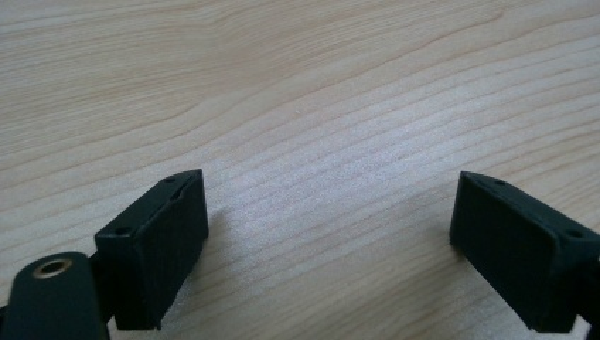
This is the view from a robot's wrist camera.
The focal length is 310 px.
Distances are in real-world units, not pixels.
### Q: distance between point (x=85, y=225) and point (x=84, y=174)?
Around 0.020 metres.

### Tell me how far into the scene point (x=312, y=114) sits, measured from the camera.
Around 0.125 metres.

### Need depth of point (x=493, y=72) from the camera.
Around 0.137 metres.

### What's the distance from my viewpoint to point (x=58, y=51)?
Around 0.142 metres.

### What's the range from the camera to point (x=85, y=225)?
Around 0.102 metres.

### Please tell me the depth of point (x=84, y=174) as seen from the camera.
Around 0.111 metres.

